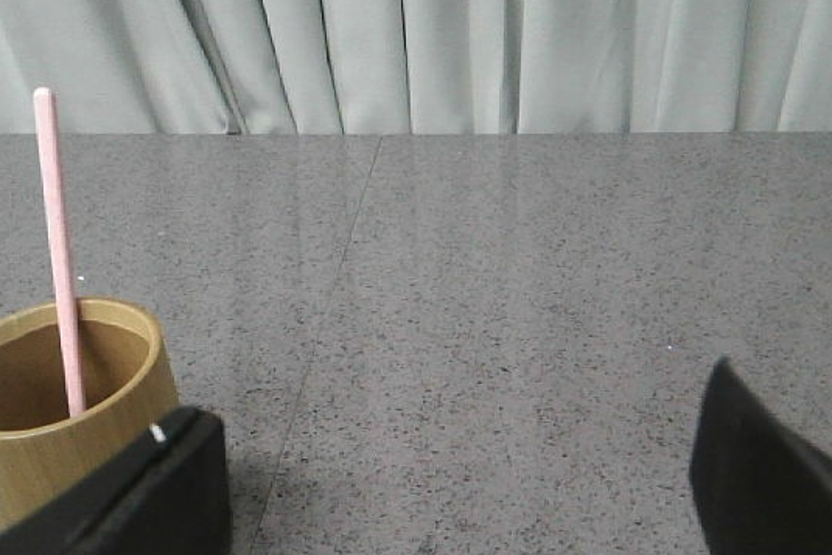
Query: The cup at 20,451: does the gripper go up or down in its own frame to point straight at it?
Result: Down
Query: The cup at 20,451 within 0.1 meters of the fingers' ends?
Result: No
